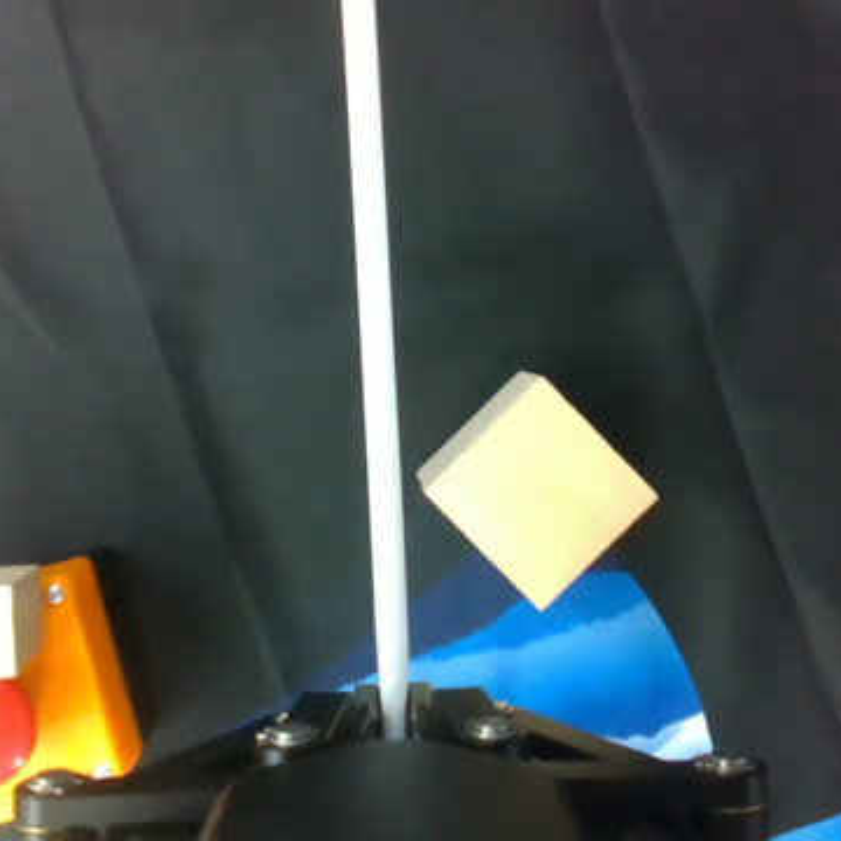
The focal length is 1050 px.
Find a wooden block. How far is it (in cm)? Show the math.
Position in the image: (531, 482)
Opposite edges: (476, 546), (592, 431)
Apparent size = sqrt((592 - 476)**2 + (546 - 431)**2) = 163 px
Actual size ~ 5.7 cm
Depth = focal length * actual size / apparent size = 1050 * 5.7 / 163 = 36.7 cm
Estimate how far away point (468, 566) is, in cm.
42.7
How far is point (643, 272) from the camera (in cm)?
42.4
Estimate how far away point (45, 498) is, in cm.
41.7
